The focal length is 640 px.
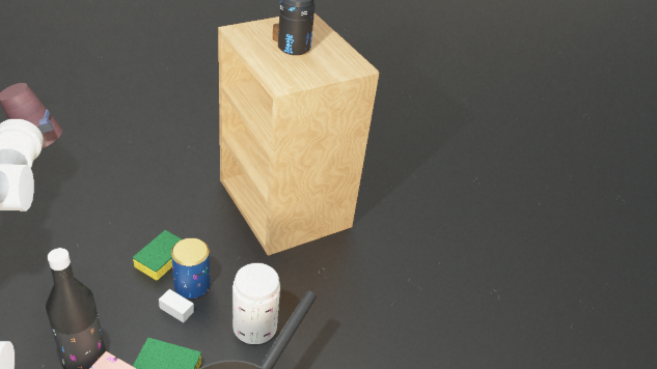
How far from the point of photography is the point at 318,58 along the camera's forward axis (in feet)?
4.124

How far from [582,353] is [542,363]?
3.72 inches

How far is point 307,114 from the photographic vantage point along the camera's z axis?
120.9cm

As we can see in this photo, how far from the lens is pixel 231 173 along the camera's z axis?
62.00 inches

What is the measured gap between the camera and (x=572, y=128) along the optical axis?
1.923 metres

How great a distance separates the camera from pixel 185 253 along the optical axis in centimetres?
125.5

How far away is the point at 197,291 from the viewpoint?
1296mm

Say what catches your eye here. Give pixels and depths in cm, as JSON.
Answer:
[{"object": "can", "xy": [191, 267], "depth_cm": 124.3}, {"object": "jar", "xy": [255, 303], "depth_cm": 115.8}, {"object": "sponge", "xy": [157, 255], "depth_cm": 134.5}]

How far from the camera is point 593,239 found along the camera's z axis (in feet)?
5.139

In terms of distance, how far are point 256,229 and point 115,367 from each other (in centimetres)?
46.8

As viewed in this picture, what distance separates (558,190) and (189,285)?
0.994 metres

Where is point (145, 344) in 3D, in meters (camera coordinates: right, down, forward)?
(-0.339, 0.297, 1.181)

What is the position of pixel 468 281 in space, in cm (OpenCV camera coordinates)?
(30.8, 21.3, 142.5)

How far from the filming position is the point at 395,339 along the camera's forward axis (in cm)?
128.9
